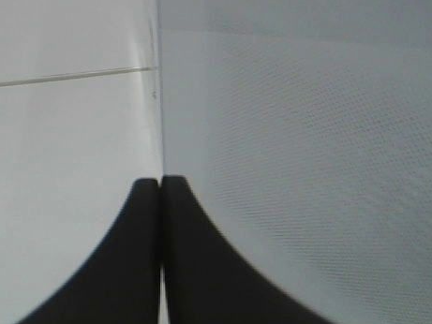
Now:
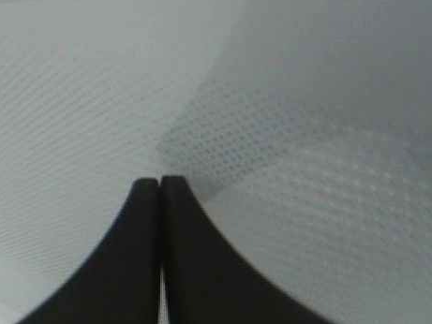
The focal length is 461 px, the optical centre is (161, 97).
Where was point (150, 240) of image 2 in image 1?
on the gripper
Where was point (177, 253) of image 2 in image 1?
on the gripper
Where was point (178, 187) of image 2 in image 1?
on the gripper
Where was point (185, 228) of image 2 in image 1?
on the gripper
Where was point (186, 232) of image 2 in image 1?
on the gripper
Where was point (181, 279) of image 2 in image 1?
on the gripper
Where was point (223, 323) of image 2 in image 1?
on the gripper
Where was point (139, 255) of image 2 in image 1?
on the gripper
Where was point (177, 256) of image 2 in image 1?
on the gripper
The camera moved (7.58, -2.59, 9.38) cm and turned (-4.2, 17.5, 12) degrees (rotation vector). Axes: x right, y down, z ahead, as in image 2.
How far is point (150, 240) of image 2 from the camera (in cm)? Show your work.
In image 1: it moves with the camera, so can't triangulate
Depth ≈ 8.9 cm
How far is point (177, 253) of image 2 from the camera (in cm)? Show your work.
In image 1: it moves with the camera, so can't triangulate
Depth ≈ 8.3 cm
